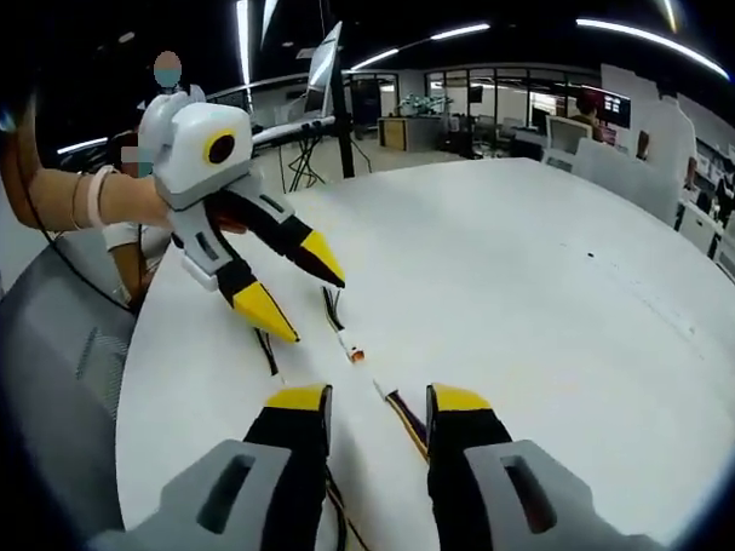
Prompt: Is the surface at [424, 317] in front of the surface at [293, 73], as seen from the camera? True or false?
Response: true

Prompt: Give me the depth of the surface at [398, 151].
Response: 4.637 metres

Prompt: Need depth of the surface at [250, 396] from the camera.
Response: 0.158 metres

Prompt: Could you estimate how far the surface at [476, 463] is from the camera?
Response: 0.052 metres

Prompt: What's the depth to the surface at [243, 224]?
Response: 0.191 metres

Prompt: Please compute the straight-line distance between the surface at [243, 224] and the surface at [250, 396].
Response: 0.135 metres

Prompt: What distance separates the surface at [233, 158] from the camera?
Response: 0.151 metres

